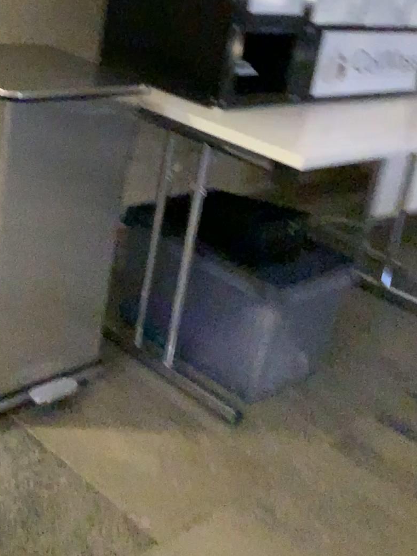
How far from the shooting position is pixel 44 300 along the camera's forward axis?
1.88m

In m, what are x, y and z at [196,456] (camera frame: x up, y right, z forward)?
(-0.40, -0.03, 1.97)

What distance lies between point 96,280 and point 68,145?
0.41 metres

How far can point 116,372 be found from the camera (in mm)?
2251

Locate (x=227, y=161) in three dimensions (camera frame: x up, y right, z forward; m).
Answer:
(0.48, 0.08, 3.45)

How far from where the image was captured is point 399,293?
10.1ft

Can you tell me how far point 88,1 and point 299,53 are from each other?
0.87 metres

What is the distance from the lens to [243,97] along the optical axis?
6.66ft

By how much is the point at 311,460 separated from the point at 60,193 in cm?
86

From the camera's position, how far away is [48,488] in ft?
5.80

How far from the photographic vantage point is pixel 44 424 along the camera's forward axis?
1968 millimetres

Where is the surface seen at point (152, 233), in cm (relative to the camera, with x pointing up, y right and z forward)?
(13, -16, 234)

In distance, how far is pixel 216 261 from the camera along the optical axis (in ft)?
7.31

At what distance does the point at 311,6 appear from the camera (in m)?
1.99

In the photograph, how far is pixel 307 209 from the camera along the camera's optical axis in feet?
12.3
